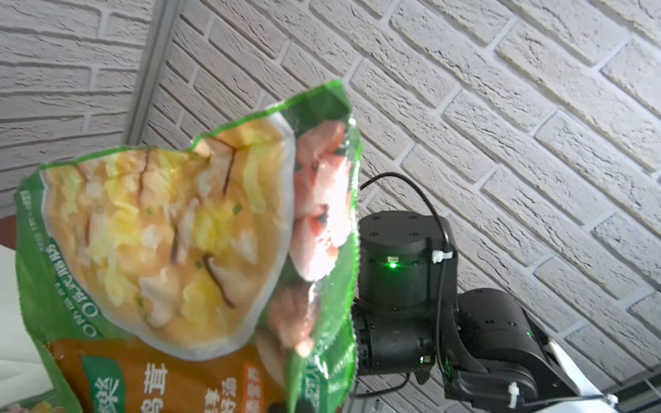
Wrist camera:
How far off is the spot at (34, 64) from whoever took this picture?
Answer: Somewhere near 45.5 centimeters.
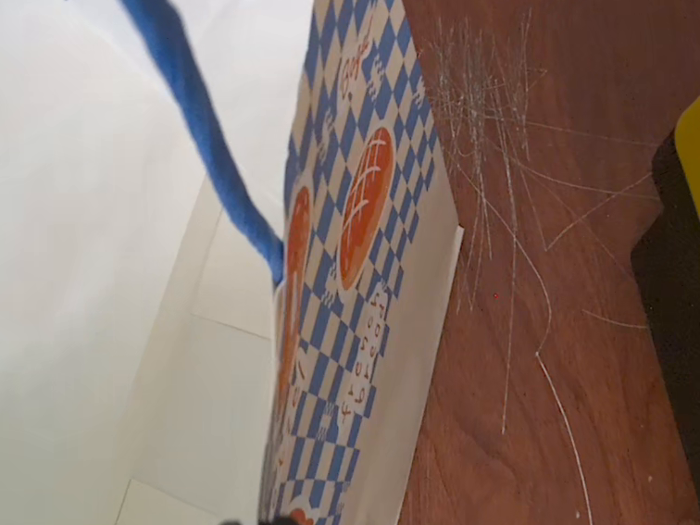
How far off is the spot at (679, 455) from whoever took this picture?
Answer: Somewhere near 34.4 centimeters.
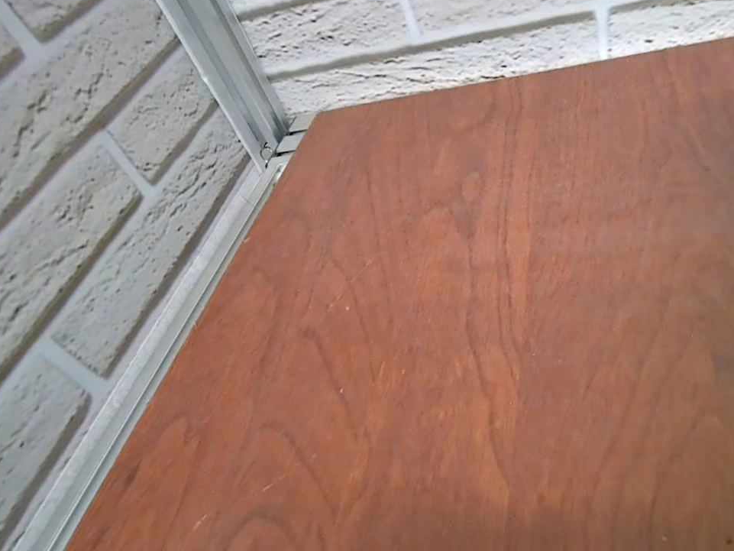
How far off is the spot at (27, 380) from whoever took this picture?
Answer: Somewhere near 31.5 centimeters.
